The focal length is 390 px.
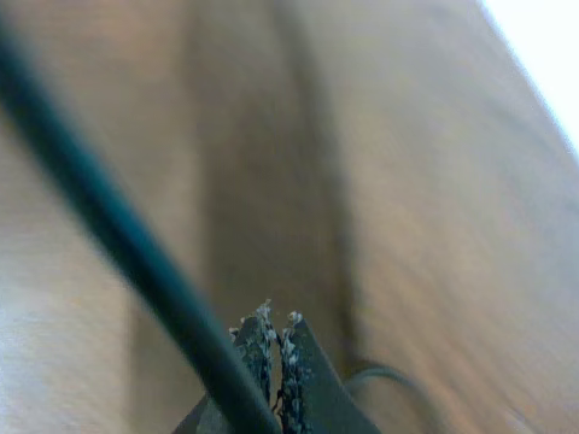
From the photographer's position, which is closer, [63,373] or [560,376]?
[63,373]

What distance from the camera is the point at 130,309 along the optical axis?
0.162m

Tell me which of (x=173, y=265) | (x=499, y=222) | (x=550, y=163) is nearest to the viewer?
(x=173, y=265)

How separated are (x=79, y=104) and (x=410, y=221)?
0.203 metres

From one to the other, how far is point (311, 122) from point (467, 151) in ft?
0.481

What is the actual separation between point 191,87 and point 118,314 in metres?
0.113

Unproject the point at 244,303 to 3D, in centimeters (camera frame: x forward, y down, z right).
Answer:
(18.9, 4.2, -2.2)

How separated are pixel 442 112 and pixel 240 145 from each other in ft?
0.576

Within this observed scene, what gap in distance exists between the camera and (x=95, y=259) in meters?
0.158

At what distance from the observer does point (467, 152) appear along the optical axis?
12.13 inches

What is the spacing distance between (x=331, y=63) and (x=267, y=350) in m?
0.212

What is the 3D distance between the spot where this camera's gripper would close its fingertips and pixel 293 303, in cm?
11.0

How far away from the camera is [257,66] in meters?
0.216

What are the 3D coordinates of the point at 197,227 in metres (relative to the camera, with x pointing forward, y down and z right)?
(0.183, 0.005, -0.044)

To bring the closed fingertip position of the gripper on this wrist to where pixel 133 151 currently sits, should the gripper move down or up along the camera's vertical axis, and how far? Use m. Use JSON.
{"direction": "up", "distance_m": 0.064}

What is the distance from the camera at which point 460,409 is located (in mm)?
256

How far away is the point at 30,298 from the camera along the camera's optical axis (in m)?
0.143

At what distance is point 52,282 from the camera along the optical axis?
14.8cm

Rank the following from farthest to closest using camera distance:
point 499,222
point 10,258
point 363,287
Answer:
point 499,222
point 363,287
point 10,258

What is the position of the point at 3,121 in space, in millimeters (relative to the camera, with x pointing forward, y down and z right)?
(148, -38, -113)

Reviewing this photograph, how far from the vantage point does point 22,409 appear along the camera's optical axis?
137 millimetres

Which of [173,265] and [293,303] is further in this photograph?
[293,303]

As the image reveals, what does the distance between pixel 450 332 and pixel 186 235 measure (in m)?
0.188

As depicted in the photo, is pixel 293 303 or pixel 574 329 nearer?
pixel 293 303

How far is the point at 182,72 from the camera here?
0.192 m

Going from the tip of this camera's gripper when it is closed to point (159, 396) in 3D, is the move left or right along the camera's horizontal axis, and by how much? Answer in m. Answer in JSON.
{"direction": "left", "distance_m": 0.050}

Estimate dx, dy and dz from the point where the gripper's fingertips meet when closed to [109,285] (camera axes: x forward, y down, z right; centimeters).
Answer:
(6.4, -0.6, -7.0)
